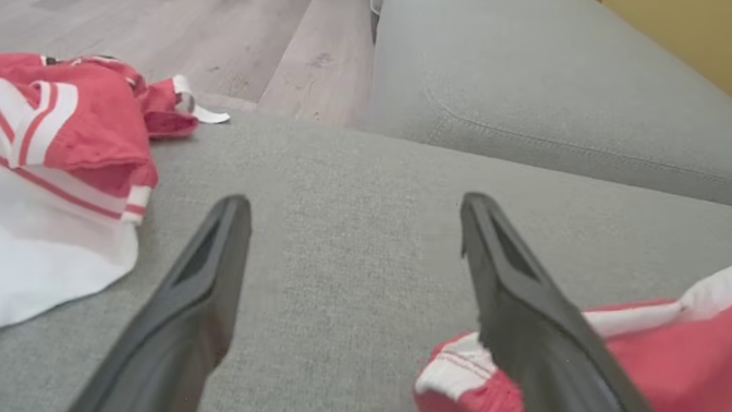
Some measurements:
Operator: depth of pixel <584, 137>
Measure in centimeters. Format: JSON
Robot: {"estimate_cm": 60.3}
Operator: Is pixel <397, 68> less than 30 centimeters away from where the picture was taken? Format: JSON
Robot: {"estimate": false}
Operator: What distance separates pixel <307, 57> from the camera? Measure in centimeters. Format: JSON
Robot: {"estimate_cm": 154.1}
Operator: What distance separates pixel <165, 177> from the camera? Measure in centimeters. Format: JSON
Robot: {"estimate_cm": 30.9}
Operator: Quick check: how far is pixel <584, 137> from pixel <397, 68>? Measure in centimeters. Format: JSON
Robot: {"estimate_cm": 31.7}
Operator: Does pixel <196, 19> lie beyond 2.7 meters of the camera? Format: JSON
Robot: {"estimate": false}
